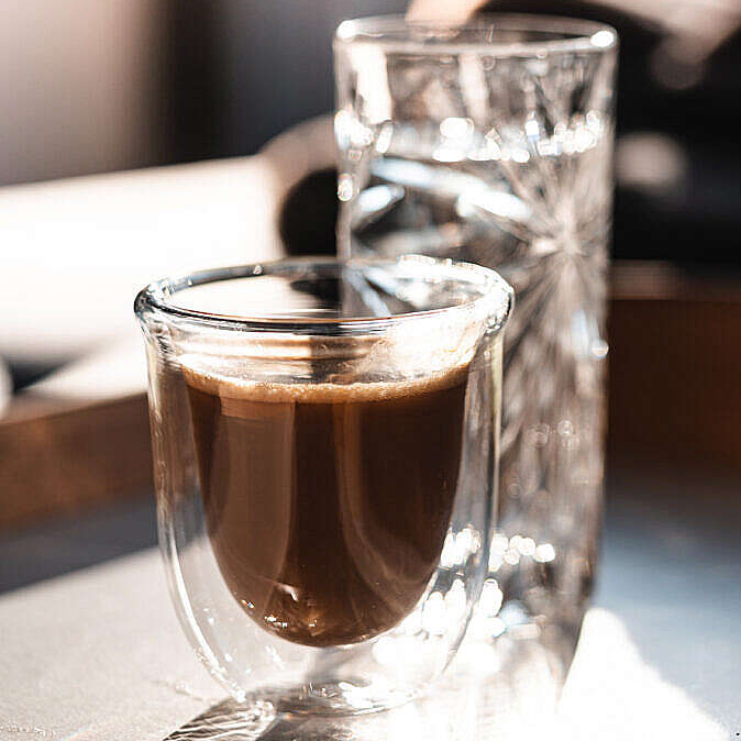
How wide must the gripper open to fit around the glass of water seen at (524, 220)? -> ~0.058 m
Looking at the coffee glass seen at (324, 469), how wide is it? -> ~0.064 m
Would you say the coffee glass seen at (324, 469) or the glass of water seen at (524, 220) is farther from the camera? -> the glass of water
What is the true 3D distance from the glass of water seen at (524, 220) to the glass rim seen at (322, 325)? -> ~0.102 m
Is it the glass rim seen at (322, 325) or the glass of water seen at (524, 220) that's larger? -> the glass of water
